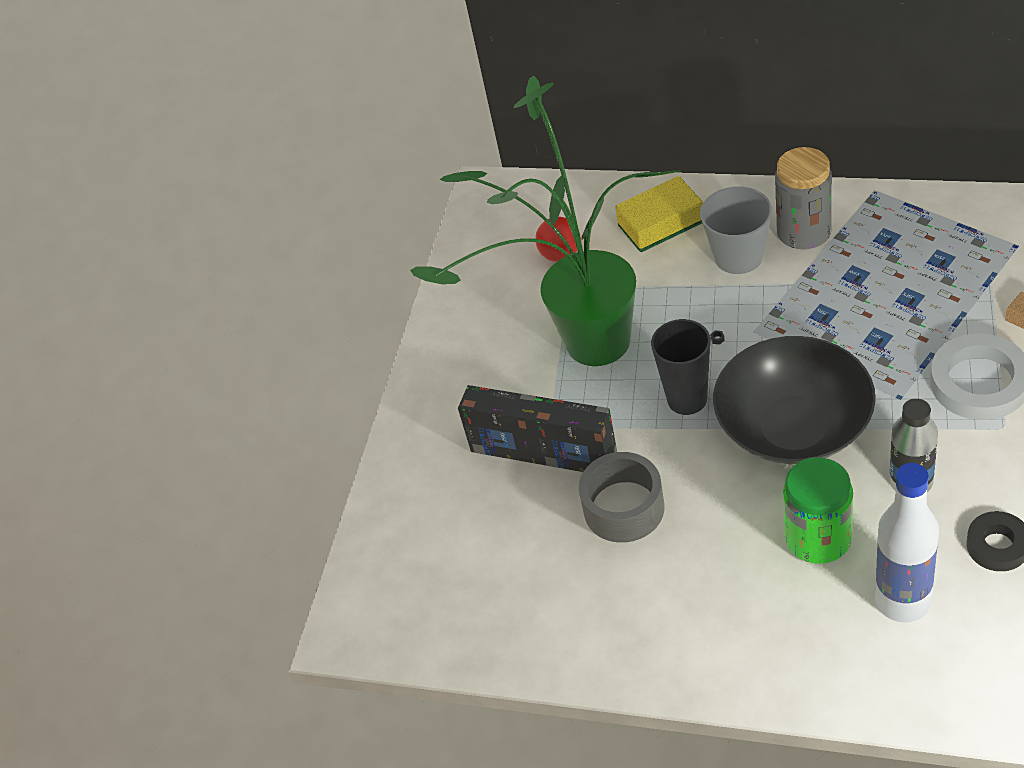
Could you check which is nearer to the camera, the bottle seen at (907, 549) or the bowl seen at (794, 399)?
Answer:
The bottle.
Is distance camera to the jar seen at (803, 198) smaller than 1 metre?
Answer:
No.
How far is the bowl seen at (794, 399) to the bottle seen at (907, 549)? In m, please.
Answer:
0.35 metres.
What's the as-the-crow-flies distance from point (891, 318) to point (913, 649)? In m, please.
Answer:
0.47 metres.
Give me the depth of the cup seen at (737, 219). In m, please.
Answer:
1.99 metres.
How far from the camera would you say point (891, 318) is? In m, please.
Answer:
1.88 metres.
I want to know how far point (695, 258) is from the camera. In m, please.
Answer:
2.00 metres.
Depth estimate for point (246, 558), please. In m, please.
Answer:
2.90 metres.
